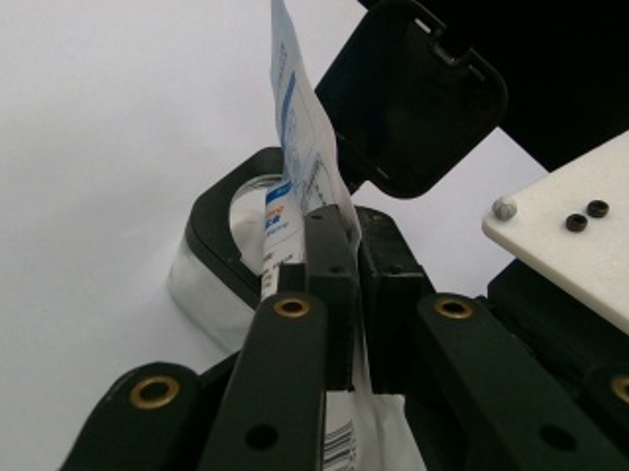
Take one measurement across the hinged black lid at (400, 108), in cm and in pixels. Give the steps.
Physical size ≈ 7.2 cm
Edges: (342, 50), (454, 162)
Size in the image = √((454 - 342)² + (162 - 50)²) = 158 px
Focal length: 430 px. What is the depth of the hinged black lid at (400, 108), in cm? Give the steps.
Depth = focal length × physical size / size in the image = 430 × 7.2 / 158 = 19.6 cm
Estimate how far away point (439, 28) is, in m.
0.173
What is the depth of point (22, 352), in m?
0.200
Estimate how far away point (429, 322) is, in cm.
7.0
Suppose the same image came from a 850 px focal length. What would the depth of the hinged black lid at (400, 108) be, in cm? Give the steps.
Depth = focal length × physical size / size in the image = 850 × 7.2 / 158 = 38.7 cm
